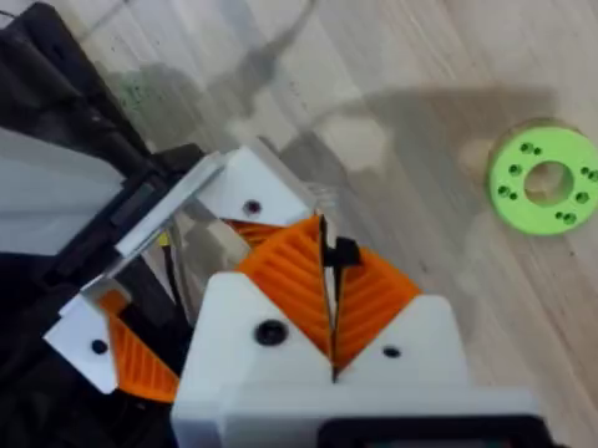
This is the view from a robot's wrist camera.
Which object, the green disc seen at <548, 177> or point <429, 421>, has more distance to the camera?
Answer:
The green disc seen at <548, 177>.
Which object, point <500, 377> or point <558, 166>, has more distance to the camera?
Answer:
Point <500, 377>.
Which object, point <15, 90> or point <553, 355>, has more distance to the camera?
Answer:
Point <553, 355>.
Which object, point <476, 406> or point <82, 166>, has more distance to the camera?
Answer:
Point <82, 166>.
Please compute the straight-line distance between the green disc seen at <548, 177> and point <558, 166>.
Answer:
1.2 cm.
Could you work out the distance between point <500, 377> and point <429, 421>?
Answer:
37.5 cm.
